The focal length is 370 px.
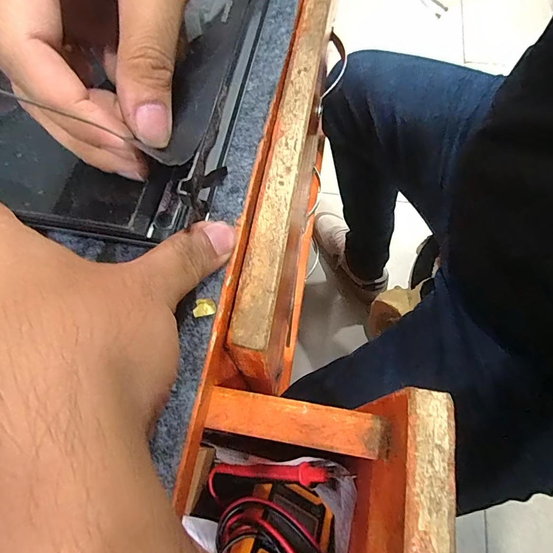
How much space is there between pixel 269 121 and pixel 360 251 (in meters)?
0.62

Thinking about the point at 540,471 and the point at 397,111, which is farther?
the point at 397,111

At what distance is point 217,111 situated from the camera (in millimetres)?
197

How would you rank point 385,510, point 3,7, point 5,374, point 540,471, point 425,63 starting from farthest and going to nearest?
point 425,63, point 540,471, point 385,510, point 3,7, point 5,374

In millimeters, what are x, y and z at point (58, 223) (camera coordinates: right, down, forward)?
(-100, -24, 170)

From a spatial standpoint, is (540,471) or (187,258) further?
(540,471)

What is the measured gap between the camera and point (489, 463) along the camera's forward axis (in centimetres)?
32.3

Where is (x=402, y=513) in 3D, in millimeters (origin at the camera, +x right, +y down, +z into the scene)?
(44, 83, 130)

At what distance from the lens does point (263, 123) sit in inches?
7.92

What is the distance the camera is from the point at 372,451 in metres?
0.16

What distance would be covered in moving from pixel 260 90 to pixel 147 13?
80 millimetres

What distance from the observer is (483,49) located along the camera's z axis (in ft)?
5.22

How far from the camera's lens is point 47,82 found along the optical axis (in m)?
0.13

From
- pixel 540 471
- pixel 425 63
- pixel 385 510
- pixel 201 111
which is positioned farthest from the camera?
pixel 425 63

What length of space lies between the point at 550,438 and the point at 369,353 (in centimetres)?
16.8

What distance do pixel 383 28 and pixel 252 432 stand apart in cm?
210.5

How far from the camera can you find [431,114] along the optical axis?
507 mm

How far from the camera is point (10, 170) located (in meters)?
0.18

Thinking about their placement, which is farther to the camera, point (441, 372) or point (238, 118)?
point (441, 372)

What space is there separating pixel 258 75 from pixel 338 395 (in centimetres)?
29.6

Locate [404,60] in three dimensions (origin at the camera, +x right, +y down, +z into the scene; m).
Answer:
(0.186, -0.314, 0.554)

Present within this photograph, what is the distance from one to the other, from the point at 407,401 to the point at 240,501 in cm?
15.7

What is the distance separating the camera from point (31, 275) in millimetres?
88
